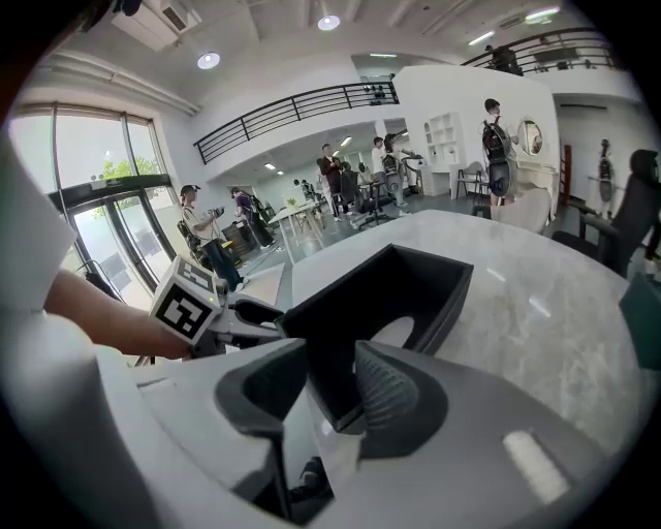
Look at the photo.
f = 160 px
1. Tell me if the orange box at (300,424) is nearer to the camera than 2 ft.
I don't see the orange box anywhere in the frame.
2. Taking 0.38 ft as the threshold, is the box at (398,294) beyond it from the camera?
yep
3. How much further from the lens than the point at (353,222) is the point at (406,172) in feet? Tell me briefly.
Around 2.0 ft, I think.
